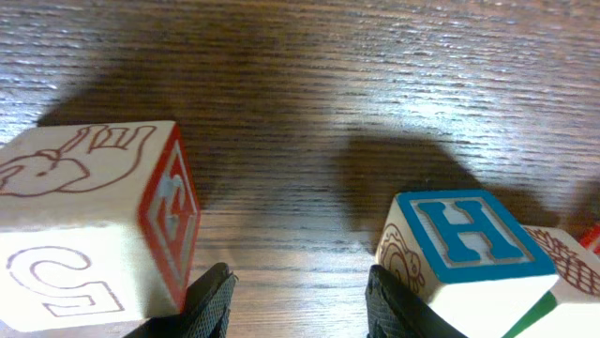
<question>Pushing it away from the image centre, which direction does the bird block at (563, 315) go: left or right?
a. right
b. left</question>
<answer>a. right</answer>
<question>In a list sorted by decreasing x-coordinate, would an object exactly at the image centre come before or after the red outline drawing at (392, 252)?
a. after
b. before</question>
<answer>a. after</answer>
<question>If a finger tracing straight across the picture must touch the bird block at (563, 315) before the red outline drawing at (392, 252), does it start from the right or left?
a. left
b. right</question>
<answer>b. right</answer>
